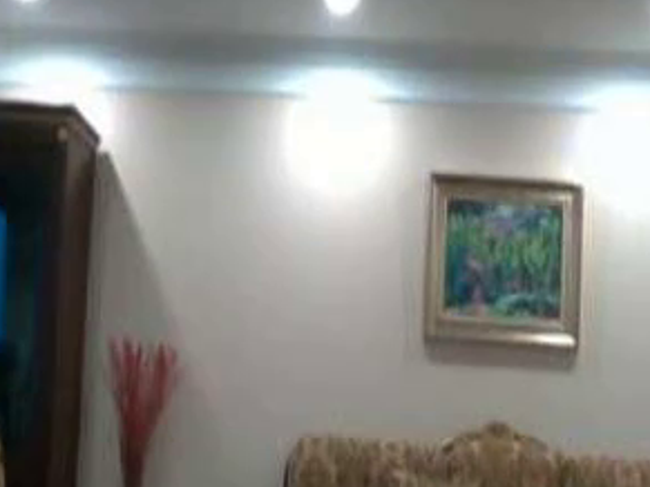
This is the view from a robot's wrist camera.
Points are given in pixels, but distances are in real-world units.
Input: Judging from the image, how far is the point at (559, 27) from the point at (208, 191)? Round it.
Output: 1.9m
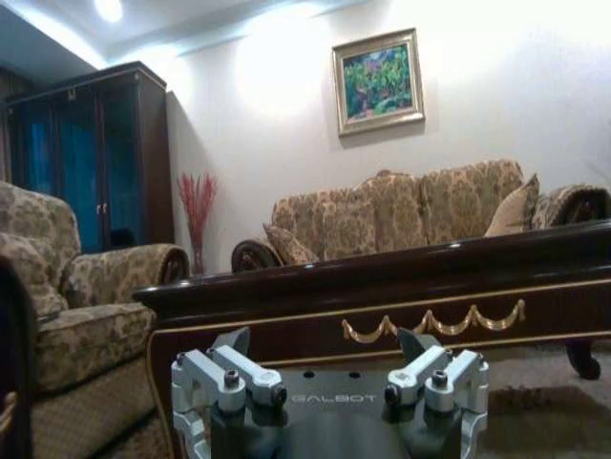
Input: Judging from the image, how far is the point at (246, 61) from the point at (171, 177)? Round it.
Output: 1.2m
